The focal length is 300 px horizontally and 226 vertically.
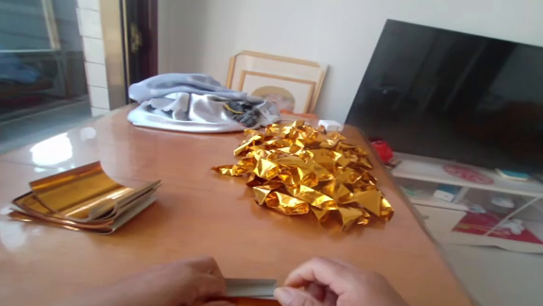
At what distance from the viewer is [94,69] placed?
1422 mm

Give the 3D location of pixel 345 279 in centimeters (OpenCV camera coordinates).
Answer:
(6.2, 14.0, 24.0)

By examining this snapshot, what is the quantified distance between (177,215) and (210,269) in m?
0.176

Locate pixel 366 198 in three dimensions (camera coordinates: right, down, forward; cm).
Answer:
(16.8, 10.7, 51.6)

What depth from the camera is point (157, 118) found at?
86.9cm

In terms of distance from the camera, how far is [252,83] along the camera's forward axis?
1.625m

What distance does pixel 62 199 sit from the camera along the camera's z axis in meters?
0.434

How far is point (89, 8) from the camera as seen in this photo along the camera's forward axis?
1263 millimetres

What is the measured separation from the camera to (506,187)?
1.446 m

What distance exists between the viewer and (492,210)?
5.692 ft

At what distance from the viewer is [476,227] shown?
5.396 ft

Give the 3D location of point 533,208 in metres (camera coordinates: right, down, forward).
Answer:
(1.413, 0.402, 1.547)

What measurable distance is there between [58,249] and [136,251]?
90mm

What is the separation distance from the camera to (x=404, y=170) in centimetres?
142.3

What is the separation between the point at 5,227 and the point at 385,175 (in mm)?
720

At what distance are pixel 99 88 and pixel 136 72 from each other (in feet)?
0.818
